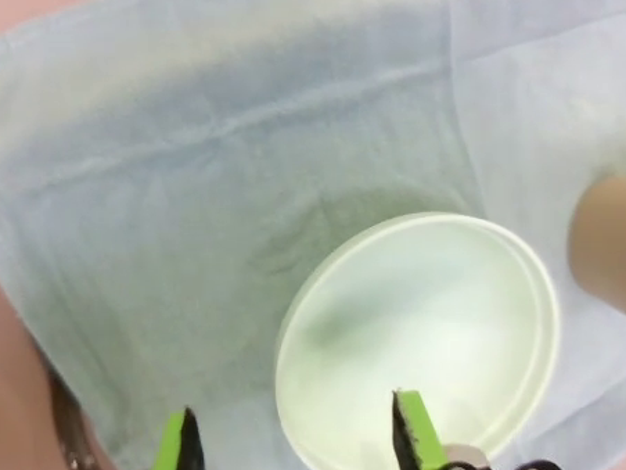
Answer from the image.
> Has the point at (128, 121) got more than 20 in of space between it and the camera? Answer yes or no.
No
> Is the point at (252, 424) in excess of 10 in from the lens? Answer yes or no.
No
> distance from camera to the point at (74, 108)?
6.6 in
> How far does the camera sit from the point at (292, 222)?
8.0 in
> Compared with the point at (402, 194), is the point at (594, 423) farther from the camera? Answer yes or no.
Yes
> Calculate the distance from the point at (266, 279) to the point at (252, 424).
2.6 in
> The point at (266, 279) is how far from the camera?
8.0 in
